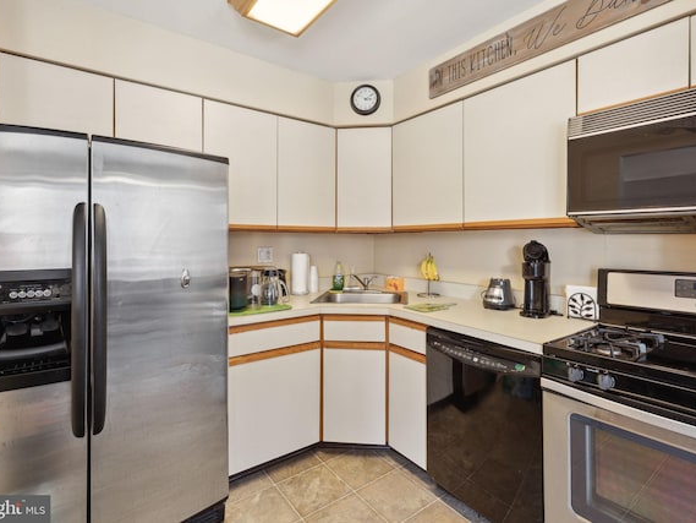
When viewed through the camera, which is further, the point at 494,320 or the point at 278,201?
the point at 278,201

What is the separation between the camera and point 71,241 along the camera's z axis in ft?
4.03

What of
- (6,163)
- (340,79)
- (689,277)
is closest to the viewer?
(6,163)

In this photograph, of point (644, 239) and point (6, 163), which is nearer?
point (6, 163)

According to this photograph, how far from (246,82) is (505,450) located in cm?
232

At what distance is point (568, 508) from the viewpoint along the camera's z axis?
48.5 inches

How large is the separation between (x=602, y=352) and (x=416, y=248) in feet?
5.21

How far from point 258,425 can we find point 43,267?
48.2 inches

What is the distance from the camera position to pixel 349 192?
2516mm

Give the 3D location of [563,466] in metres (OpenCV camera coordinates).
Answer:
(0.76, 0.72, 1.24)

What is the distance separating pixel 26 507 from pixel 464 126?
2442 mm

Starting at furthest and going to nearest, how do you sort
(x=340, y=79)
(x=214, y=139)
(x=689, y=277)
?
(x=340, y=79)
(x=214, y=139)
(x=689, y=277)

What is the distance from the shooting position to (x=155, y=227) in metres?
1.40

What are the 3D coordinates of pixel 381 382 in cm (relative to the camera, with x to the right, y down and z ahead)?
(19, 69, 206)

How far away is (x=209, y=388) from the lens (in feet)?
5.19

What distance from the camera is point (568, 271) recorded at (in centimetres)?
185

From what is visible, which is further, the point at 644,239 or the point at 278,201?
the point at 278,201

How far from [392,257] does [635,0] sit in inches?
77.2

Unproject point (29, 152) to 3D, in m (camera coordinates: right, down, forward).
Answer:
(-1.00, -0.34, 1.16)

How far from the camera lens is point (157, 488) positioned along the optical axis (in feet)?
4.74

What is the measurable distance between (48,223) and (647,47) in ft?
7.36

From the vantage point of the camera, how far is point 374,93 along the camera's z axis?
8.07ft

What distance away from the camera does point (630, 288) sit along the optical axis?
154 centimetres
